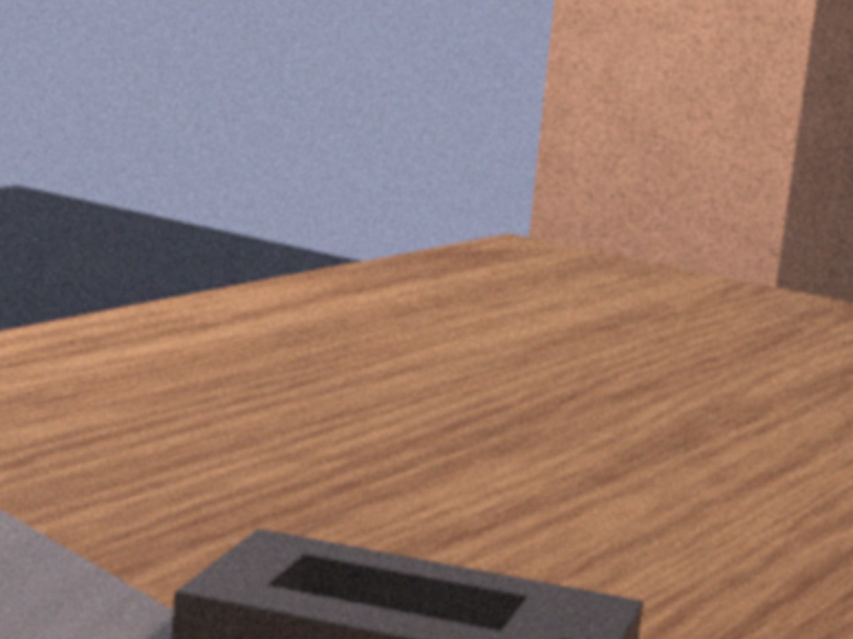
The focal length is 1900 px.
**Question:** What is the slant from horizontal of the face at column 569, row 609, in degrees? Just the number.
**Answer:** 0

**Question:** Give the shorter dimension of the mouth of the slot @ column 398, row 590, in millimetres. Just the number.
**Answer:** 32

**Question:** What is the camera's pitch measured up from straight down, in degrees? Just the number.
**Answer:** 77

